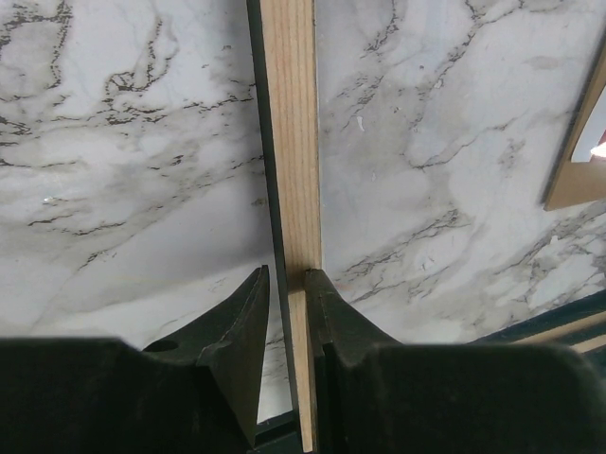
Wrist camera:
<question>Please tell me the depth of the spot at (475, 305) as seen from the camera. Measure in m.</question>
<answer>0.239 m</answer>
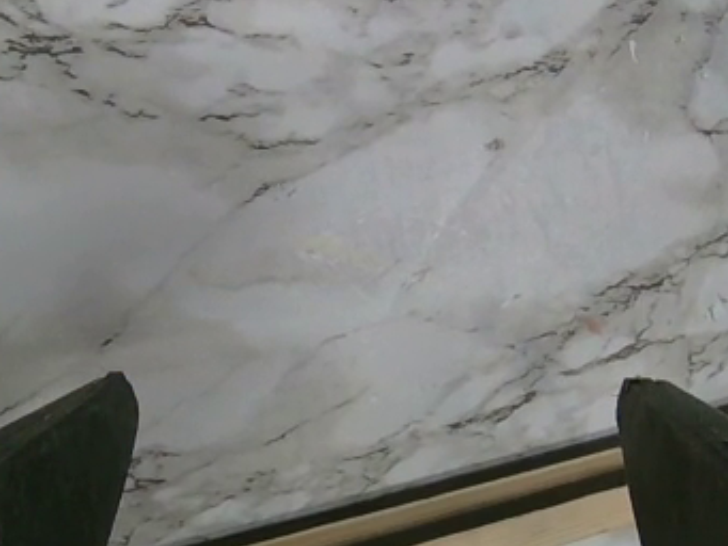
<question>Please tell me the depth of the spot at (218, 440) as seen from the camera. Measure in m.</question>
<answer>0.227 m</answer>
